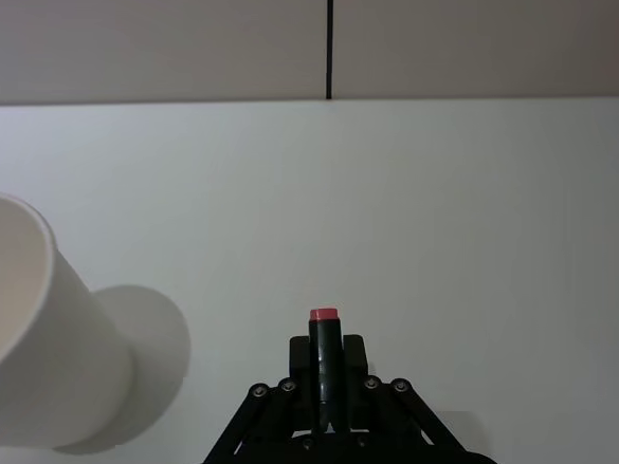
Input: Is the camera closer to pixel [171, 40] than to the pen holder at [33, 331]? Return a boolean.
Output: false
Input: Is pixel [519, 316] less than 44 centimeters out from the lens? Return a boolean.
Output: true
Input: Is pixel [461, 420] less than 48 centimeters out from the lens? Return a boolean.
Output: true
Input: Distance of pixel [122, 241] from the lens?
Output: 29 centimeters
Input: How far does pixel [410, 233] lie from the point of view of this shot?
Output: 28 centimeters
